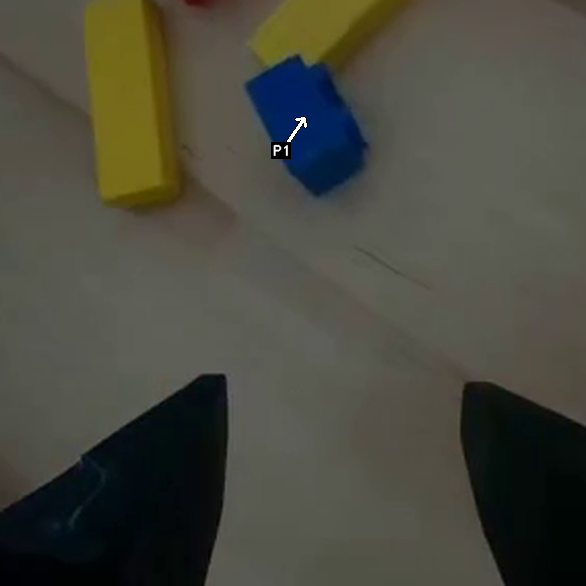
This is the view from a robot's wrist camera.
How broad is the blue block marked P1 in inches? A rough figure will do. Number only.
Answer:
1
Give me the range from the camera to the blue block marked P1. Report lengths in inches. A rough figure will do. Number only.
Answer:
8
